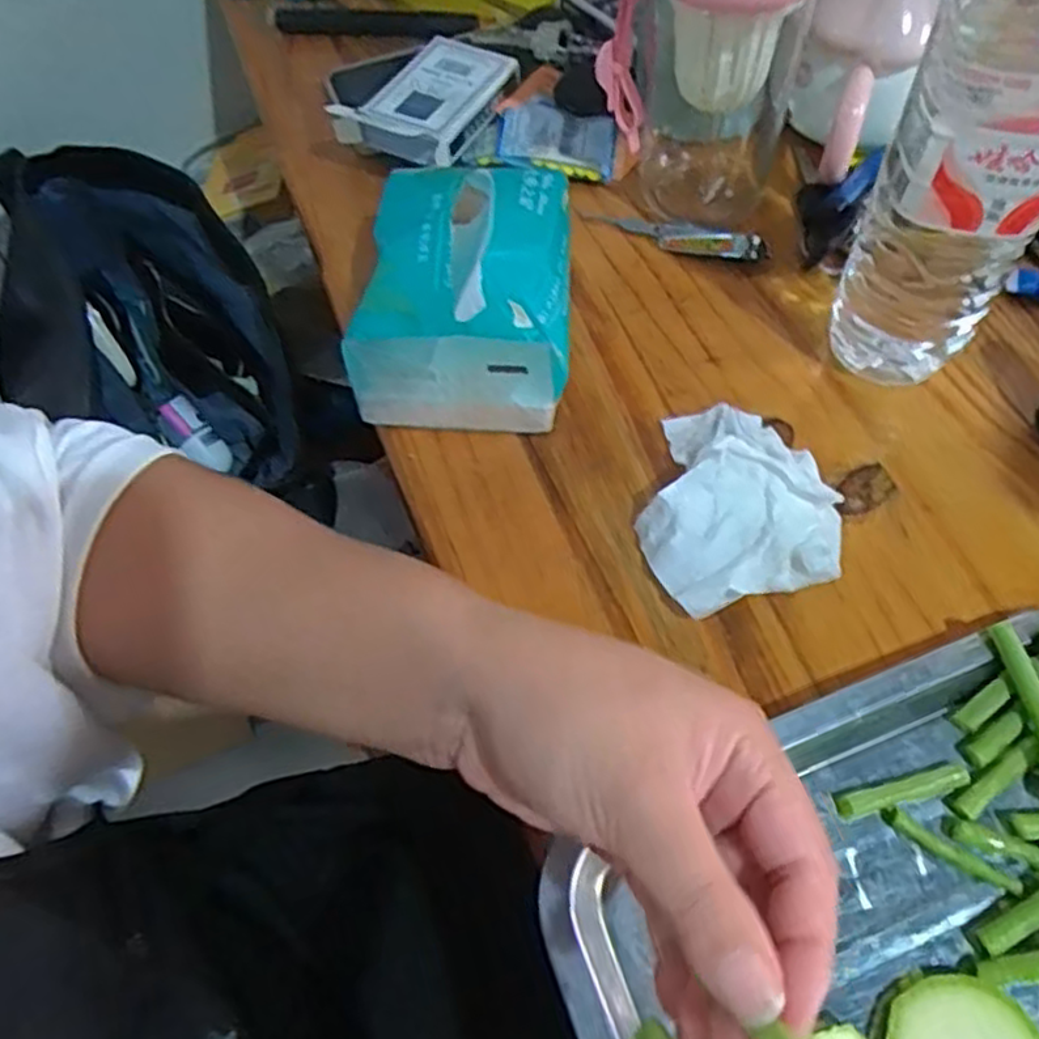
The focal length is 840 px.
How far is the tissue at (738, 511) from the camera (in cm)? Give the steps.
Edge pixels: (714, 405), (713, 615)
Physical size ~ 9.4 cm
Size in the image = sqrt((714 - 713)**2 + (615 - 405)**2) = 210 px
Distance = focal length * physical size / size in the image = 840 * 9.4 / 210 = 37.6 cm
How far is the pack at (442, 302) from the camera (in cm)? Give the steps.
Edge pixels: (455, 167), (455, 431)
Physical size ~ 12.8 cm
Size in the image = 431 - 167 = 264 px
Distance = focal length * physical size / size in the image = 840 * 12.8 / 264 = 40.7 cm
